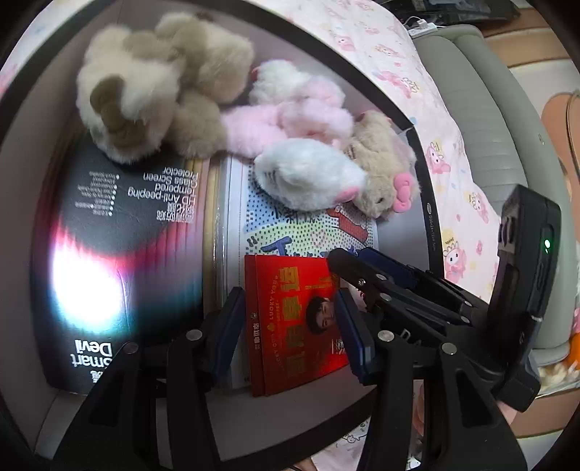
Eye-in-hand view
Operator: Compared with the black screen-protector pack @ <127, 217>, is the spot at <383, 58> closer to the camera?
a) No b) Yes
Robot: a)
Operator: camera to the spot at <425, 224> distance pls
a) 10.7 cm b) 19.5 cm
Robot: b)
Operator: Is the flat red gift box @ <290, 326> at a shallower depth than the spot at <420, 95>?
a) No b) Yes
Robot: b)
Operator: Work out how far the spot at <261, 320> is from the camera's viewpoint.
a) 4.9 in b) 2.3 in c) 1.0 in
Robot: a)
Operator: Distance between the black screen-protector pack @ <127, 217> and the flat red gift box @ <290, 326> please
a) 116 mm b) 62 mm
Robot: a)
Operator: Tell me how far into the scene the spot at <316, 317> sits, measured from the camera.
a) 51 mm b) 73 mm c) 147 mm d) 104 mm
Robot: c)
